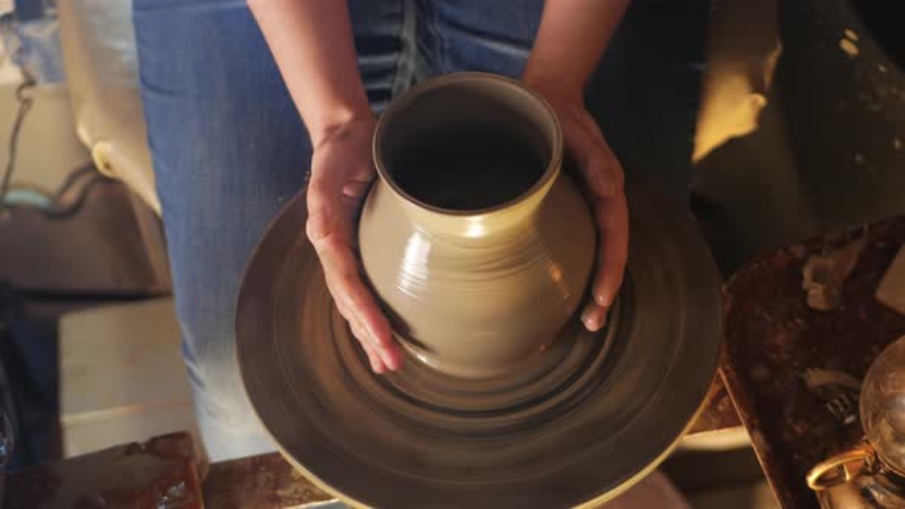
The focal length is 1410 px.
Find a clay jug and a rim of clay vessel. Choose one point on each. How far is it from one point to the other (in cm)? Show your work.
Clay jug: pixel (476, 226), depth ≈ 91.9 cm
Rim of clay vessel: pixel (514, 101), depth ≈ 98.5 cm
Difference across the image ≈ 9.3 cm
Depth difference = 98.5 - 91.9 = 6.6 cm
Straight-line distance = √(difference across the image² + depth difference²) = √(9.3² + 6.6²) = 11.4 cm
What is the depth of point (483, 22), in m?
1.289
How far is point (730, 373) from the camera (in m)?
1.126
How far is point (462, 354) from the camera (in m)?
1.022
